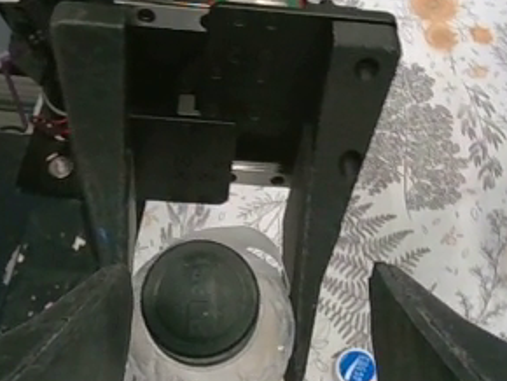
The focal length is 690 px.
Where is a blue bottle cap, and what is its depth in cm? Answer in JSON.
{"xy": [355, 367], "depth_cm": 46.6}
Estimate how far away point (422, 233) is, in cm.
53.4
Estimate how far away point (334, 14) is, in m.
0.215
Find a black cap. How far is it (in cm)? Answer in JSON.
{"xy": [200, 296], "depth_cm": 16.6}
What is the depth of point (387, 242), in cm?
53.0
